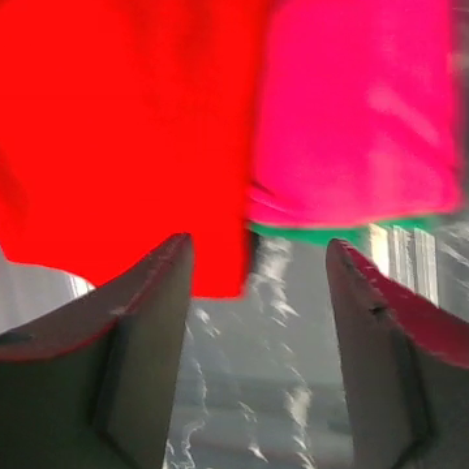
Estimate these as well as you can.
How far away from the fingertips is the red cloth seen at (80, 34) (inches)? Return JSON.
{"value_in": 5.3}
